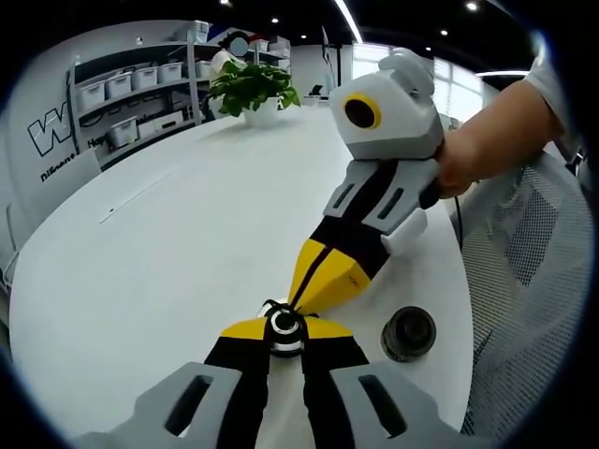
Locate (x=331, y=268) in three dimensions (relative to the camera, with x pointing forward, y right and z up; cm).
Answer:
(11.0, 2.1, -2.3)

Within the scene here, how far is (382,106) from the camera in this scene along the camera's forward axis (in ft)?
0.313

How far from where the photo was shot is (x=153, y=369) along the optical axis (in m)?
0.096

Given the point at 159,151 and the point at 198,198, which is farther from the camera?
the point at 159,151

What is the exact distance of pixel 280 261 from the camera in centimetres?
18.8

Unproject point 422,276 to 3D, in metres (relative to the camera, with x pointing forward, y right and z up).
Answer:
(0.165, 0.129, -0.049)

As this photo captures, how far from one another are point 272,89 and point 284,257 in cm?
68.9

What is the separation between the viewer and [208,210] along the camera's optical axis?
0.856 feet

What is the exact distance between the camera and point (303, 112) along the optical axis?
1.074 m

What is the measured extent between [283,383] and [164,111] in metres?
3.043

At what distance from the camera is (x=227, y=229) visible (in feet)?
0.742

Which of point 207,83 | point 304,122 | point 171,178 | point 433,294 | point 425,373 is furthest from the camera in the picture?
point 207,83

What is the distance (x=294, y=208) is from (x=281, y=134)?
44.4cm

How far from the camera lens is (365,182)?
139mm

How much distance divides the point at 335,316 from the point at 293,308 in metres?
0.042

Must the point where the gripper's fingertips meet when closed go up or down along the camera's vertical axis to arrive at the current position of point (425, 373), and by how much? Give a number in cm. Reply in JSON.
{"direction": "down", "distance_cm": 5.1}

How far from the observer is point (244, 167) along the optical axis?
1.224 feet

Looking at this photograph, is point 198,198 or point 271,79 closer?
point 198,198

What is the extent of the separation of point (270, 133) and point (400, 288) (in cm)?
62.3

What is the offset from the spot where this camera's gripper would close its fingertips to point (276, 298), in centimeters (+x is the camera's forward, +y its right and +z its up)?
(4.1, -1.8, 0.0)

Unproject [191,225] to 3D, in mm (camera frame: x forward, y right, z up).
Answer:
(234, -134, 3)

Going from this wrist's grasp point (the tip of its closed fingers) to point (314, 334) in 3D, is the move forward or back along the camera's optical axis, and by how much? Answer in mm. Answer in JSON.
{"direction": "back", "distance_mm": 29}

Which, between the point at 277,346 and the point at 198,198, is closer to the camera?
the point at 277,346

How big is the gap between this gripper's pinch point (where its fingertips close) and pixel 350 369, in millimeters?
63

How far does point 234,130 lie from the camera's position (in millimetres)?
712

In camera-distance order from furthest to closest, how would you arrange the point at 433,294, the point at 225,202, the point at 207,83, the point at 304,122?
the point at 207,83
the point at 304,122
the point at 225,202
the point at 433,294

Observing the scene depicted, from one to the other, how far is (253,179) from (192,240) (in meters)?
0.162
